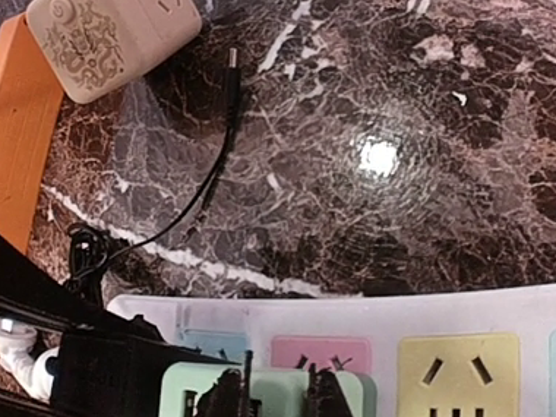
Q: Suppose the plug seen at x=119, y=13 was the goal and the gripper had been traveling to the left as the camera sees it. Has it stopped short or overshot?
A: stopped short
Q: Which side of the image is free of the plug, left or right?
A: right
